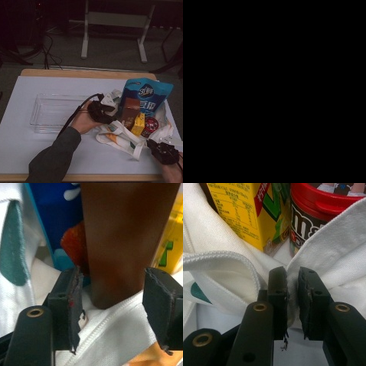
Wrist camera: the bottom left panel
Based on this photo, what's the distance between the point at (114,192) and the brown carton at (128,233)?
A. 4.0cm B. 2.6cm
B.
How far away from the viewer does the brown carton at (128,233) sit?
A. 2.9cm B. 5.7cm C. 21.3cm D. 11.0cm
D.
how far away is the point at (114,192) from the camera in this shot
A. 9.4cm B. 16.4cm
A.
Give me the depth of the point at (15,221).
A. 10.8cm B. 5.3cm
A.
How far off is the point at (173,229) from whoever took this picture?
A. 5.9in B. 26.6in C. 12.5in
A.
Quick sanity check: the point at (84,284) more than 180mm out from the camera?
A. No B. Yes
B.
